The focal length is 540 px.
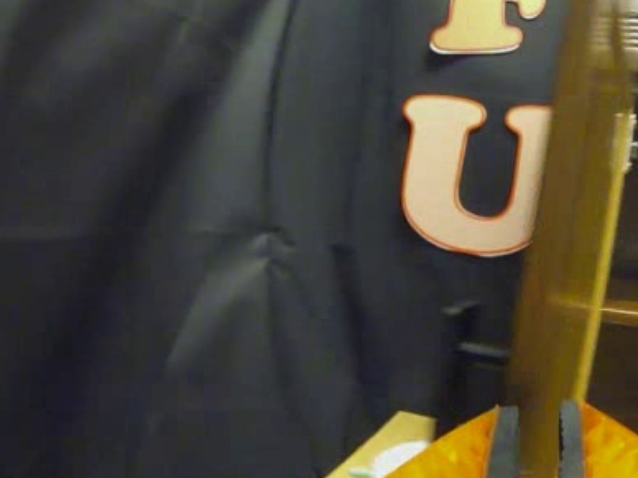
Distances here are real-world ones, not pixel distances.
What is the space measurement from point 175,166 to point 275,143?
25.0cm

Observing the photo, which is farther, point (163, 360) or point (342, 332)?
point (342, 332)

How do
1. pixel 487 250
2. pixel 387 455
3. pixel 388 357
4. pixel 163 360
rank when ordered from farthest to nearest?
pixel 388 357
pixel 487 250
pixel 163 360
pixel 387 455

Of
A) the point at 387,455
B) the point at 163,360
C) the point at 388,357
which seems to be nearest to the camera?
the point at 387,455

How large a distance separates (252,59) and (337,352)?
0.70 metres

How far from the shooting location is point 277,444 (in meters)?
1.05

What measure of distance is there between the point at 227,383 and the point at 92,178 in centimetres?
47.8

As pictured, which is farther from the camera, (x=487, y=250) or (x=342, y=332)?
(x=342, y=332)

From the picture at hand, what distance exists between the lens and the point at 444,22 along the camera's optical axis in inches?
38.30

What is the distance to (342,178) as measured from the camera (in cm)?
110.7

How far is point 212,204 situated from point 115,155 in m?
0.24

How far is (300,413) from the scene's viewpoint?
1098 millimetres

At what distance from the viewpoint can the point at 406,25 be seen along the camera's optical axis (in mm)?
1019

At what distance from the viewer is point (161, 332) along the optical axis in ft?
2.79

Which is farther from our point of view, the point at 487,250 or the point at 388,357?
the point at 388,357

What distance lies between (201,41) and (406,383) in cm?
88.7

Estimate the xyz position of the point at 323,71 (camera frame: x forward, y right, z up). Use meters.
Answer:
(1.065, -0.008, 0.391)

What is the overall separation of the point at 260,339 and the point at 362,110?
56.7cm

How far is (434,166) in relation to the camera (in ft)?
3.30

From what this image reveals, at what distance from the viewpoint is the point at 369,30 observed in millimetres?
1062

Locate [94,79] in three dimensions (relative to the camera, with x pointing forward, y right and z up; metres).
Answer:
(0.671, -0.339, 0.224)

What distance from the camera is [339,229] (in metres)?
1.13

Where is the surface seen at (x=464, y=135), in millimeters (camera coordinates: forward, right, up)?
(966, 276, 227)
